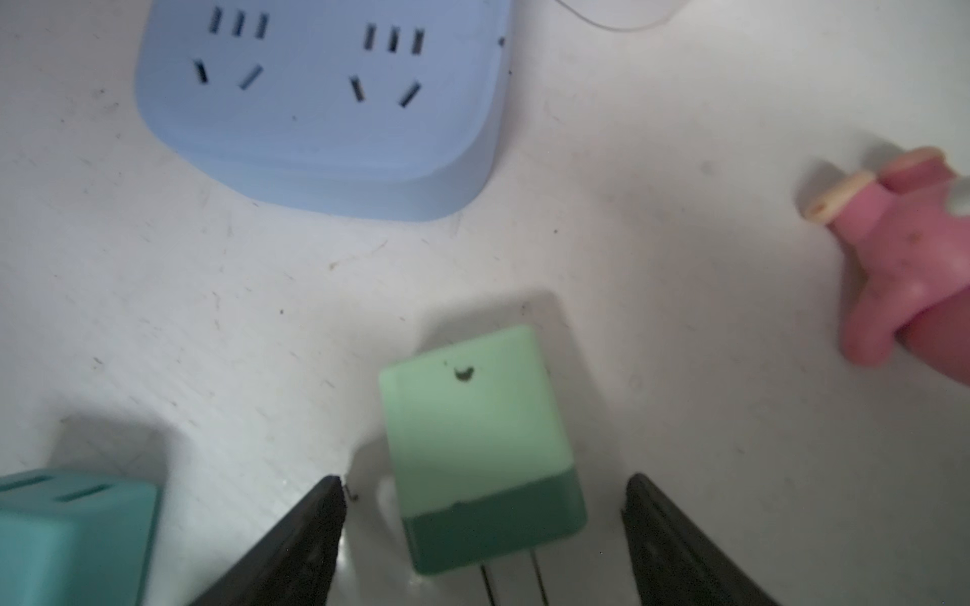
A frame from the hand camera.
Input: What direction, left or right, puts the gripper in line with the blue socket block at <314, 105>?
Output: Left, no doubt.
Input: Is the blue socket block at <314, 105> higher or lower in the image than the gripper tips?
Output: In the image, the blue socket block at <314, 105> appears higher than the gripper tips.
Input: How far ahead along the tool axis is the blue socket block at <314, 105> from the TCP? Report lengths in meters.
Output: It's 0.035 m.
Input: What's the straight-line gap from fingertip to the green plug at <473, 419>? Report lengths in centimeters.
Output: I estimate 3.0 cm.
